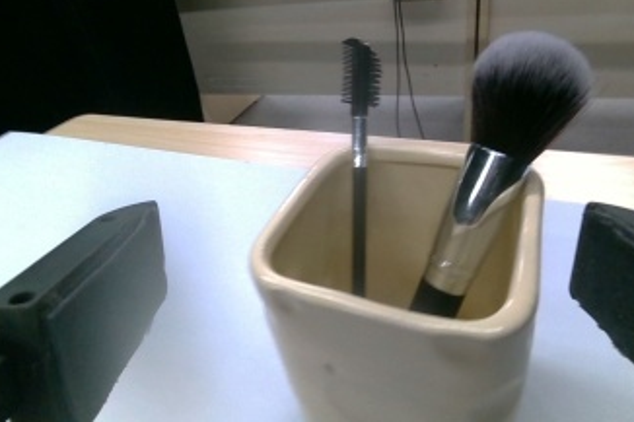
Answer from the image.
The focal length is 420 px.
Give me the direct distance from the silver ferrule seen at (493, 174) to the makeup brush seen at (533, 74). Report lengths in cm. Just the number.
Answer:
3.2
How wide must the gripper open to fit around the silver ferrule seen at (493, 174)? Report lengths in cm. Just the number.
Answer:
1.7
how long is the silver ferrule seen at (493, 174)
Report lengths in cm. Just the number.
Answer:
5.0
